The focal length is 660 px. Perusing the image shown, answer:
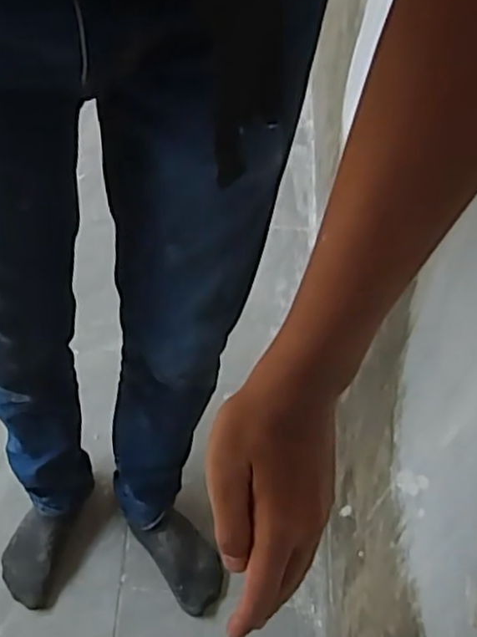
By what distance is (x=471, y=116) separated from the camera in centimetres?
30.9

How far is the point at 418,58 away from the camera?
12.34 inches

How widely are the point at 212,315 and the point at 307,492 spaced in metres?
0.326

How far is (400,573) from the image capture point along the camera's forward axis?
65.4 centimetres

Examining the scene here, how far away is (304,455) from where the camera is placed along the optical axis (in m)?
0.354

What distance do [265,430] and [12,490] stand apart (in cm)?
79.7

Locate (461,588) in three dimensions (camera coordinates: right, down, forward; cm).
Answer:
(17.1, 21.4, 52.0)

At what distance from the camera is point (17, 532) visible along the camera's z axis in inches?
37.62

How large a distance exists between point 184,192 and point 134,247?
0.104m

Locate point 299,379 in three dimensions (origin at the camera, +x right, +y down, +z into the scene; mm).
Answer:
(29, 34, 352)

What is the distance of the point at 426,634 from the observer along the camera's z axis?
0.568 metres

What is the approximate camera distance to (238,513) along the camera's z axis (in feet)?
1.116

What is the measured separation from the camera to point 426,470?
25.05 inches

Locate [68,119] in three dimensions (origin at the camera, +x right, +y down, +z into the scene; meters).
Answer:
(-0.146, -0.160, 0.578)

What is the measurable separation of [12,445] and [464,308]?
58.7 centimetres

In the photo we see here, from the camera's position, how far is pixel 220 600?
939mm

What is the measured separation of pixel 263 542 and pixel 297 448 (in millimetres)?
53
